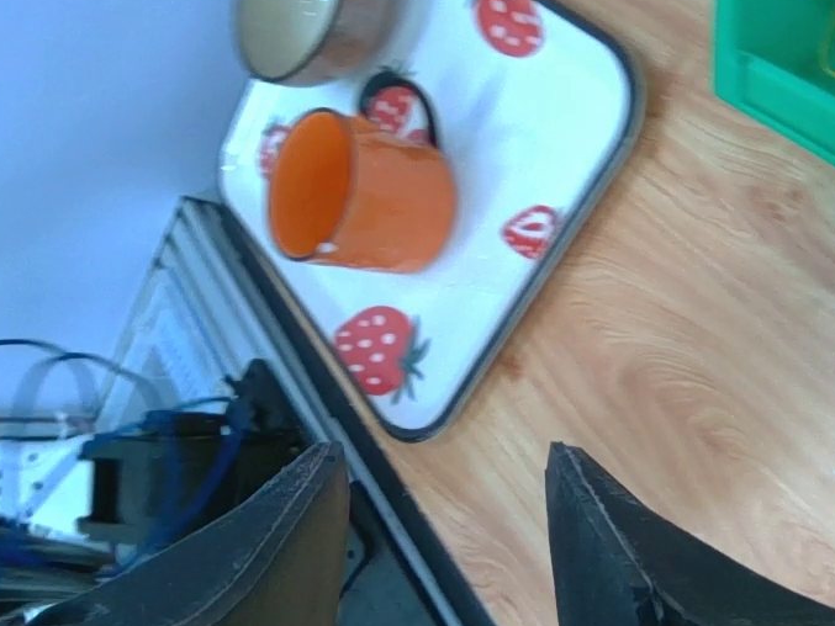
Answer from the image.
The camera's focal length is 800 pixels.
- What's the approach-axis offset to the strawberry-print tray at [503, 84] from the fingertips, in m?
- Still 0.346 m.
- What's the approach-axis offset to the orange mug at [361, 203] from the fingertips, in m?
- Still 0.264 m.
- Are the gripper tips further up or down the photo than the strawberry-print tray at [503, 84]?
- The gripper tips are further down in the photo.
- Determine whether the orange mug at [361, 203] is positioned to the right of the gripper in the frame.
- nope
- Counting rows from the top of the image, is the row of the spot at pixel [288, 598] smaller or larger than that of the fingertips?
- The row number is larger for the spot at pixel [288, 598].
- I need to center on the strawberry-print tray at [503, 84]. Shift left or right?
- Looks like right.
